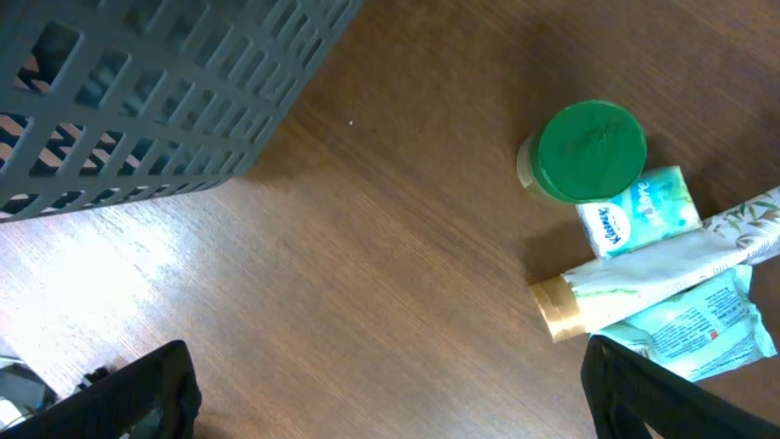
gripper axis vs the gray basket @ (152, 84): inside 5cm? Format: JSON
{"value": false}
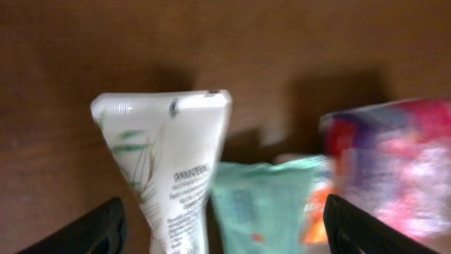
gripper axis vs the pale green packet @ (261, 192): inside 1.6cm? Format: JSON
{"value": false}
